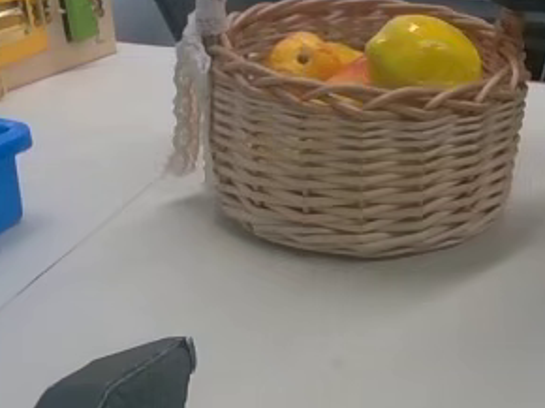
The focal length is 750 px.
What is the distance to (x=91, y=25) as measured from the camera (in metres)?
0.822

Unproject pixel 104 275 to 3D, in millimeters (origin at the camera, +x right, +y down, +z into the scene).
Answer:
(-91, 40, 416)

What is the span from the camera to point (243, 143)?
421mm

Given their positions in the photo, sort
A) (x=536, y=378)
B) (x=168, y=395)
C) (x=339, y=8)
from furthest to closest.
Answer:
(x=339, y=8) → (x=536, y=378) → (x=168, y=395)

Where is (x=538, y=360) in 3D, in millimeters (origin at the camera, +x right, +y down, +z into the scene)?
(125, 73, 333)

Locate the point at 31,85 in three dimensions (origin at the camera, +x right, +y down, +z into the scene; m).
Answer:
(-0.228, -0.110, 0.760)

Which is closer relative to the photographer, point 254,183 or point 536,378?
point 536,378

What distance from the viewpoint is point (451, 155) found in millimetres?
390

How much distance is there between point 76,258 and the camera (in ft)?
1.425

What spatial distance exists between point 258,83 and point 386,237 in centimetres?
10.5

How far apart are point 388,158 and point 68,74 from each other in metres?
0.499

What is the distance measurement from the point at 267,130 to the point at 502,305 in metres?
0.154

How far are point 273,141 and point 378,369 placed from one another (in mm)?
139

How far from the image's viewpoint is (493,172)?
41.8 centimetres

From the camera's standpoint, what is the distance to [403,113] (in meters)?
0.375

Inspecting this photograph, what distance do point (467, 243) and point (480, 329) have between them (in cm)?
8.8

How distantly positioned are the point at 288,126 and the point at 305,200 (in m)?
0.040

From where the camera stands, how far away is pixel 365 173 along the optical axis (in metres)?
0.388

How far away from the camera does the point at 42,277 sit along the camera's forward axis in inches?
16.36

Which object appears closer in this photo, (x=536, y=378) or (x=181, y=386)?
(x=181, y=386)

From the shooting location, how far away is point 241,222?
448 millimetres

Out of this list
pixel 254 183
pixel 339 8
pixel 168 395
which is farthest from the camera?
pixel 339 8

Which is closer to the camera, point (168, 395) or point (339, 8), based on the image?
point (168, 395)
